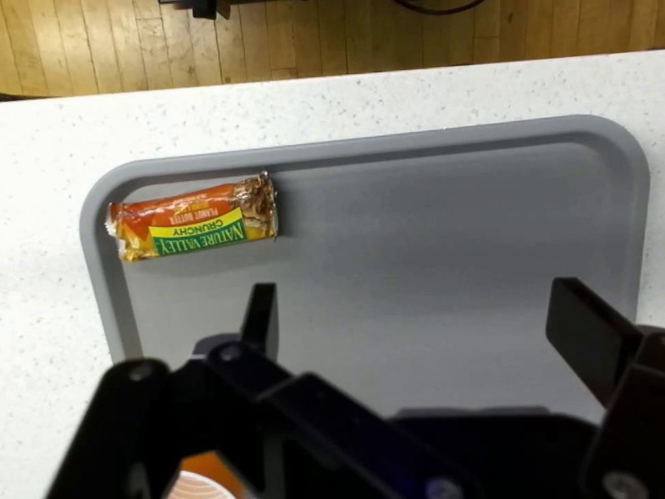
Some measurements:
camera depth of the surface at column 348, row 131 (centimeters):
36.6
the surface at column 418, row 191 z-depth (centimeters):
37.9
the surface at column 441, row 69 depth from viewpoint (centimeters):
35.5
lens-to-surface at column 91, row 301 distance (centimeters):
40.3
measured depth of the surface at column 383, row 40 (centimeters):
118.7
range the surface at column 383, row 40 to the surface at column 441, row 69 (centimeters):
91.0
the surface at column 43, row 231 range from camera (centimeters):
38.3
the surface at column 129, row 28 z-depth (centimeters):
116.0
